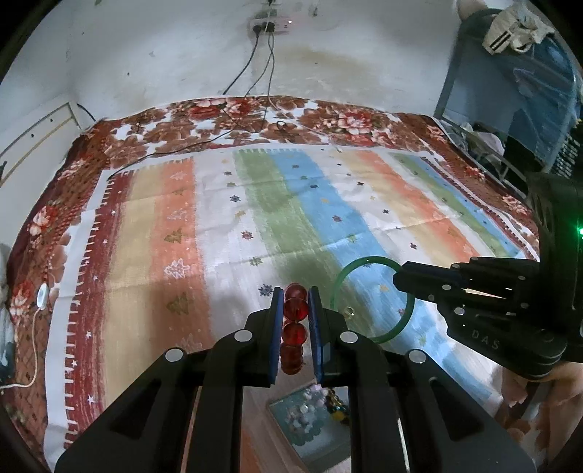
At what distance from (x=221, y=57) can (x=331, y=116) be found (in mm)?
571

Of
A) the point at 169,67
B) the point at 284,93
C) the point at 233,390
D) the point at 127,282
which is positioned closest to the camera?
the point at 233,390

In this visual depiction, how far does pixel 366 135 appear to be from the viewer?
89.6 cm

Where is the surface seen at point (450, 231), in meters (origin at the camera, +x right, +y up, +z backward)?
(0.431, 0.024, -0.511)

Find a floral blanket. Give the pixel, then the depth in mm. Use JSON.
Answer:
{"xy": [218, 116], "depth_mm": 767}

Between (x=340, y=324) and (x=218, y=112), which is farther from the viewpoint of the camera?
(x=218, y=112)

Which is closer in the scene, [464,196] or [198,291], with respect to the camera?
[198,291]

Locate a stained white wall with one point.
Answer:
(163, 54)

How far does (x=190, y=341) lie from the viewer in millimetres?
248

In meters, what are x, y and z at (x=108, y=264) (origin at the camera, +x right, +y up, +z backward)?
(-0.337, -0.043, -0.298)

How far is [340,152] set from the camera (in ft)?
2.381

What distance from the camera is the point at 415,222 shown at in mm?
508

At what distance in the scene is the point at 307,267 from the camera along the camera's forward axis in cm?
37.0

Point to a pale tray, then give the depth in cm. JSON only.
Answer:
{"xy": [292, 418], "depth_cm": 19.6}

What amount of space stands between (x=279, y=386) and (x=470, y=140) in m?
1.727

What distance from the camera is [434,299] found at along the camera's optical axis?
0.434ft

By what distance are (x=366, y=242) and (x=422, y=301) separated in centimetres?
16.3

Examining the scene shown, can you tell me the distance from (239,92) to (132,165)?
1.998 ft

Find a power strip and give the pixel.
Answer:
(269, 26)

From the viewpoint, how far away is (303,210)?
47.3 centimetres

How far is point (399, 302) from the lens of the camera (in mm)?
337
